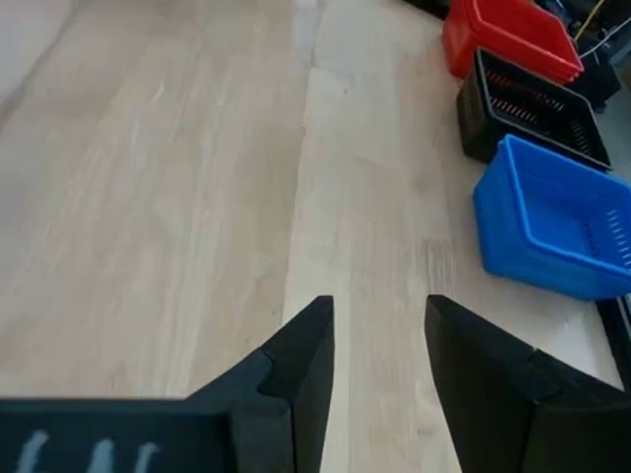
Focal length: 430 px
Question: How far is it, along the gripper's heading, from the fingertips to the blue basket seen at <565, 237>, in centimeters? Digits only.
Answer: 29.3

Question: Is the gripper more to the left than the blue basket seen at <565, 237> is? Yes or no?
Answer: Yes

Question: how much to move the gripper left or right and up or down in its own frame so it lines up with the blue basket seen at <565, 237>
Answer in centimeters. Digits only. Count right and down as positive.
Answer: 20.9, 8.8

